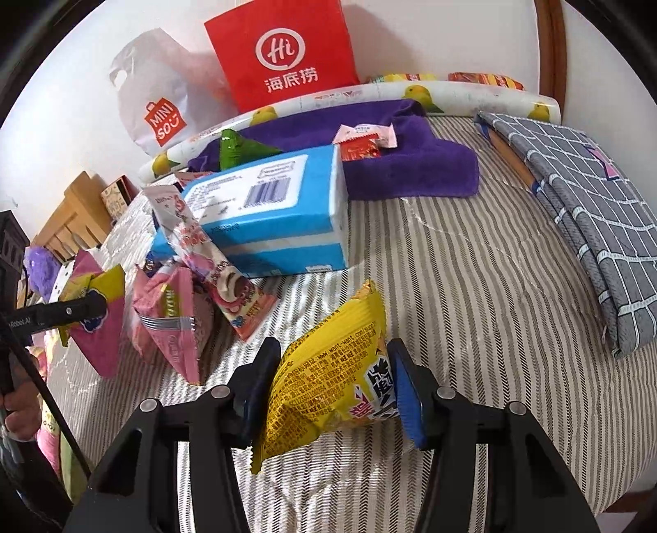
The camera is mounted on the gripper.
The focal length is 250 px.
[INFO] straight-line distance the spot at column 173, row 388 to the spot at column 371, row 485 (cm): 15
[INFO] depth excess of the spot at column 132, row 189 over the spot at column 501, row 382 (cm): 53
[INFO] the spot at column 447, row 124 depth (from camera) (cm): 31
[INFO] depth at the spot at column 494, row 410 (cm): 6
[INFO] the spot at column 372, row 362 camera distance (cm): 9
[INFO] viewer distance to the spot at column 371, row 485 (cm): 10
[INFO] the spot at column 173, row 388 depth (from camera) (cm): 15
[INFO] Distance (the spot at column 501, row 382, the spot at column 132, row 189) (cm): 103
